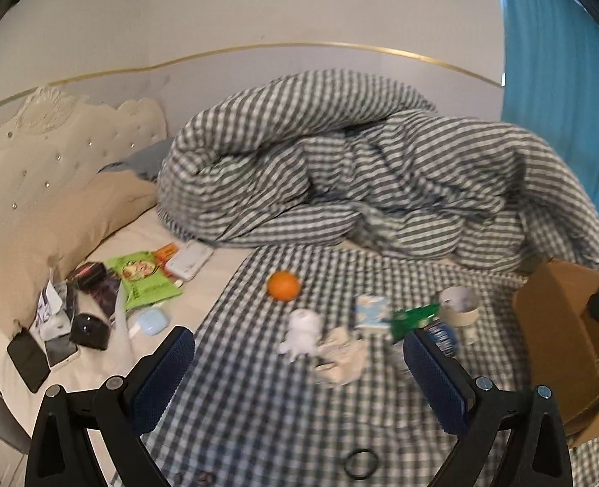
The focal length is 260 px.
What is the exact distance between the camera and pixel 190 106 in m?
1.28

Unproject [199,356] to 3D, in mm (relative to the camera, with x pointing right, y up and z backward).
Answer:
(-139, -154, -309)

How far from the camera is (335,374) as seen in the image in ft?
0.92

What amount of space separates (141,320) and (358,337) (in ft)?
1.15

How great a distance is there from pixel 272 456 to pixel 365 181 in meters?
0.50

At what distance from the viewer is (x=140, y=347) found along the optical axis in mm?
323

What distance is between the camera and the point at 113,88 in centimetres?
91.6

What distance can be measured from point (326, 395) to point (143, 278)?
354mm

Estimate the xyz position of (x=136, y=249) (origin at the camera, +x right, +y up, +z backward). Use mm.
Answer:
(-404, -9, -542)

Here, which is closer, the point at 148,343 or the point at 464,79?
the point at 148,343

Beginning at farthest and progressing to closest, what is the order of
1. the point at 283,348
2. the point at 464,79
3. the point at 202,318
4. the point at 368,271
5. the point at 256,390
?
the point at 464,79 > the point at 368,271 > the point at 202,318 > the point at 283,348 > the point at 256,390

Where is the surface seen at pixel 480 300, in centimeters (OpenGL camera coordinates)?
(37.0, -11.0, -41.5)

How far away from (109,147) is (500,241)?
5.052 feet

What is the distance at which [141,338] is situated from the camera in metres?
0.34

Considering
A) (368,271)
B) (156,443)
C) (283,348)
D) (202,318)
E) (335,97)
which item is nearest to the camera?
(156,443)

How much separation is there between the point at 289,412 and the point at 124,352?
0.27 meters

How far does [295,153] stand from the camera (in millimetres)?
484

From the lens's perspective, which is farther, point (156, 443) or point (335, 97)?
point (335, 97)

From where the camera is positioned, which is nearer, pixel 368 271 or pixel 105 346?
pixel 105 346

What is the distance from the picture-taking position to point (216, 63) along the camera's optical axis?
1117 millimetres

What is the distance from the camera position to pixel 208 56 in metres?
1.09

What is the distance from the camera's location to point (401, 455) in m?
0.19

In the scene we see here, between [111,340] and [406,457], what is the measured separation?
0.47 m
